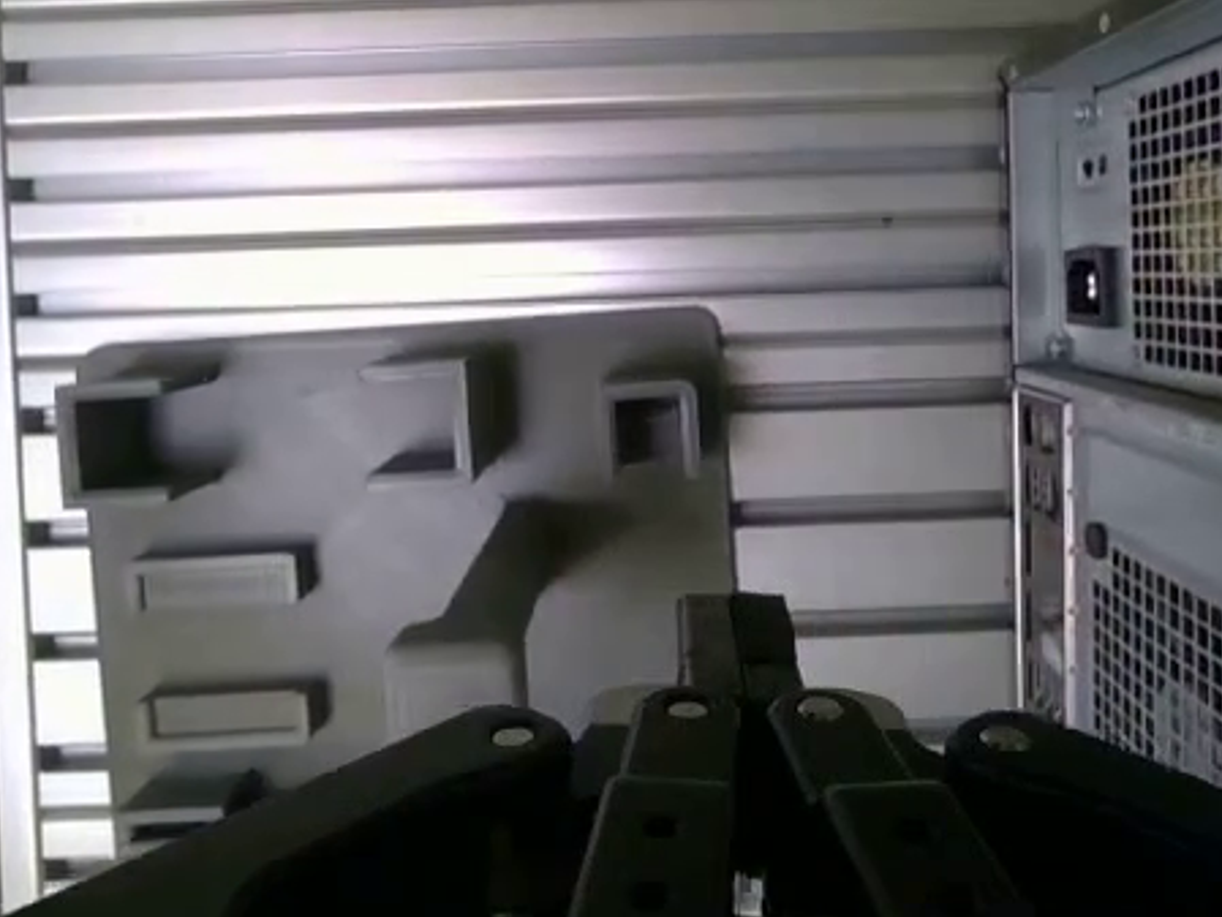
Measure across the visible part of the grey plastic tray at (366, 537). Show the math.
Real size ≈ 21.4 cm
Edges: (100, 599), (729, 547)
Size in pixels = √((729 - 100)² + (599 - 547)²) = 631 px
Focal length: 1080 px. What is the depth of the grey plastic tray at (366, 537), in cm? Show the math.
Distance from the camera = focal length × real size / size in pixels = 1080 × 21.4 / 631 = 36.6 cm
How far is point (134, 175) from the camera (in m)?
0.367
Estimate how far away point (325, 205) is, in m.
0.366
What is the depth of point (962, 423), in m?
0.365
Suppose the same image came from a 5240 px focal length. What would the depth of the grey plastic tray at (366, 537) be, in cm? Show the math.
Distance from the camera = focal length × real size / size in pixels = 5240 × 21.4 / 631 = 177.7 cm
